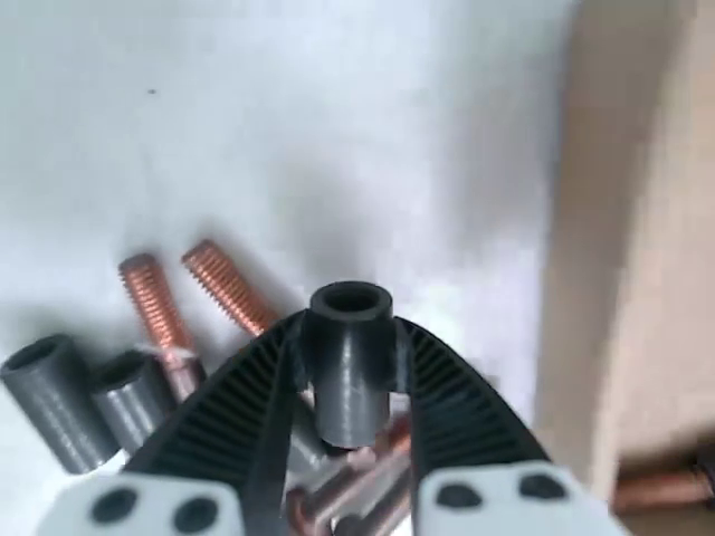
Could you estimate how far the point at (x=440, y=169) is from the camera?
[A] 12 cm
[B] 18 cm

[A] 12 cm

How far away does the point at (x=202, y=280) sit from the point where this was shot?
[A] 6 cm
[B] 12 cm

[B] 12 cm

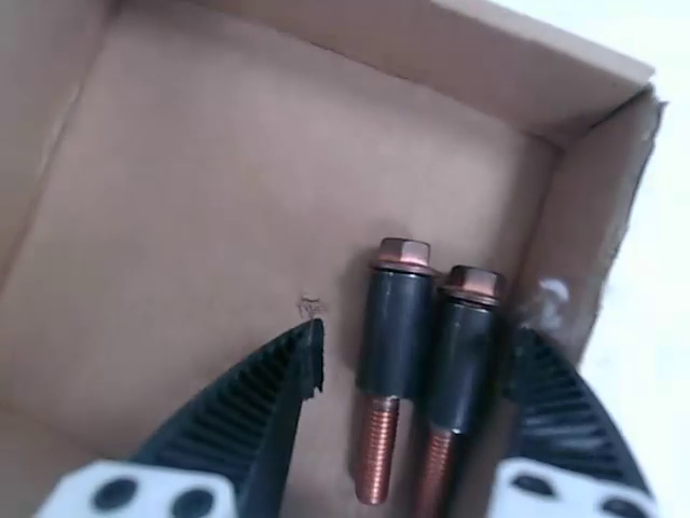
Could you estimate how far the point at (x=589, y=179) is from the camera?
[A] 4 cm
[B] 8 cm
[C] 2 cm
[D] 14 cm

[D] 14 cm

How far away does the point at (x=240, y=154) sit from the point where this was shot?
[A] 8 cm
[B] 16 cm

[B] 16 cm

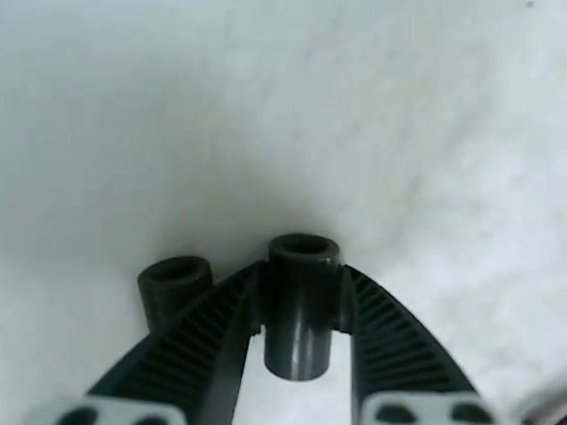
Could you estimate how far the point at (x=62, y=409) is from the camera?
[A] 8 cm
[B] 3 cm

[A] 8 cm

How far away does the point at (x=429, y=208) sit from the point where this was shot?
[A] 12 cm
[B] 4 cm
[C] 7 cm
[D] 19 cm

[A] 12 cm

